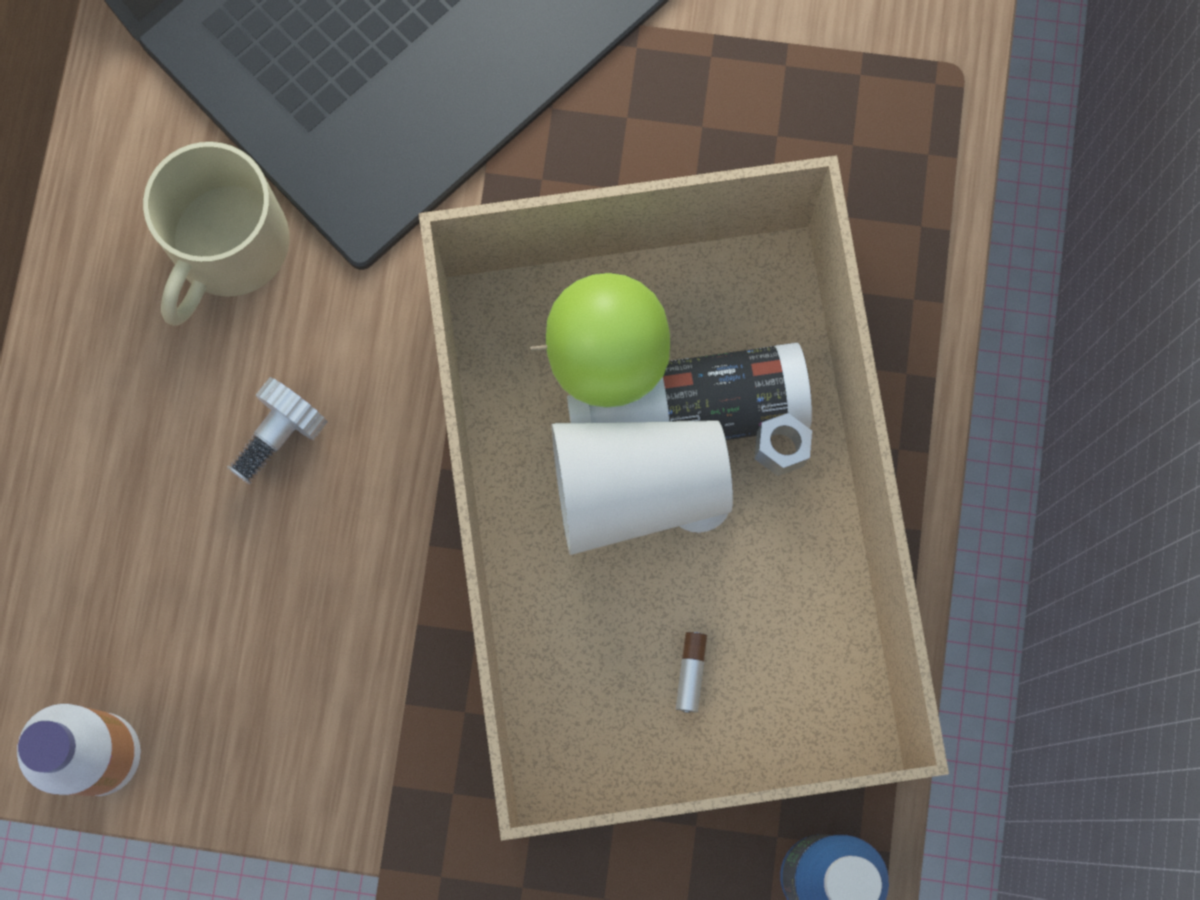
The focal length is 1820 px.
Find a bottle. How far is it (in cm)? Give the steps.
Pixel: (78, 751)
Edge pixels: (76, 794), (81, 707)
Span in the image = sqrt((81 - 76)**2 + (794 - 707)**2) = 87 px
Physical span ~ 5.1 cm
Distance = focal length * physical span / span in the image = 1820 * 5.1 / 87 = 106.7 cm
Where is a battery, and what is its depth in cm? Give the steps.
Pixel: (691, 672)
Edge pixels: (686, 712), (696, 632)
Span in the image = sqrt((696 - 686)**2 + (712 - 632)**2) = 81 px
Physical span ~ 5.1 cm
Distance = focal length * physical span / span in the image = 1820 * 5.1 / 81 = 114.6 cm
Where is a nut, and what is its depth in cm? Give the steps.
Pixel: (791, 432)
Edge pixels: (760, 427), (806, 462)
Span in the image = sqrt((806 - 760)**2 + (462 - 427)**2) = 58 px
Physical span ~ 3.6 cm
Distance = focal length * physical span / span in the image = 1820 * 3.6 / 58 = 113.0 cm
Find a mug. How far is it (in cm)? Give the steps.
Pixel: (213, 220)
Edge pixels: (172, 153), (236, 295)
Span in the image = sqrt((236 - 172)**2 + (295 - 153)**2) = 156 px
Physical span ~ 10.3 cm
Distance = focal length * physical span / span in the image = 1820 * 10.3 / 156 = 120.2 cm
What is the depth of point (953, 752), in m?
2.008
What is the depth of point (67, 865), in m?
1.986
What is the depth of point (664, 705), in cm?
117.2
